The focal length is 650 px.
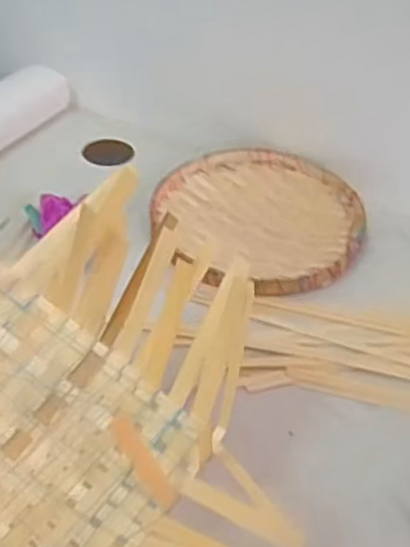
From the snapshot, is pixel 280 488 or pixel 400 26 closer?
pixel 280 488

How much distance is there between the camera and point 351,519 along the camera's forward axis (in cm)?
42.6

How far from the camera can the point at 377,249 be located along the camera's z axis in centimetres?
66.5

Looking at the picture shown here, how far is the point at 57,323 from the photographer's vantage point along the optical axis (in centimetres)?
36.4

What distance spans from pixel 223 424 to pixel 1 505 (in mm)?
117

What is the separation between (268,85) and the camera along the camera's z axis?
769mm

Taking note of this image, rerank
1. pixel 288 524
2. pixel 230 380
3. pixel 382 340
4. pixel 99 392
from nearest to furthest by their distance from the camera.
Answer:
pixel 230 380 < pixel 99 392 < pixel 288 524 < pixel 382 340

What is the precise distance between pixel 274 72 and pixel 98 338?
50.5cm

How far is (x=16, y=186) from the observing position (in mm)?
699

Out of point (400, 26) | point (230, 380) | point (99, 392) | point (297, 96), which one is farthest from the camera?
point (297, 96)

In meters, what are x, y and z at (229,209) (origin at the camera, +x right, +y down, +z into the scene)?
(0.026, -0.067, 0.687)

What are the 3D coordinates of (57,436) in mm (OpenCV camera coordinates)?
(-77, 86, 335)

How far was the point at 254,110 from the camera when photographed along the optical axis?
779 mm

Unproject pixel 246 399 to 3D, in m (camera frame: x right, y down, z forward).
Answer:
(0.033, 0.099, 0.499)

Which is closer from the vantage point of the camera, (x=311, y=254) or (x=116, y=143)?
(x=311, y=254)

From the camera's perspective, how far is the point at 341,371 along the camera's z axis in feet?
1.741

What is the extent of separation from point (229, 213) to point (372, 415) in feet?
0.907

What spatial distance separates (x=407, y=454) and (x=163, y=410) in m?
0.221

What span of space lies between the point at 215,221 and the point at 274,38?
244 millimetres

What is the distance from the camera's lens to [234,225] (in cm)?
66.4

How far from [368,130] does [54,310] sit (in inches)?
19.31

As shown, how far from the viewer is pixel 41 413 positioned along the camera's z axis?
13.38 inches

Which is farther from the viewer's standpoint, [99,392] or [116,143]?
[116,143]
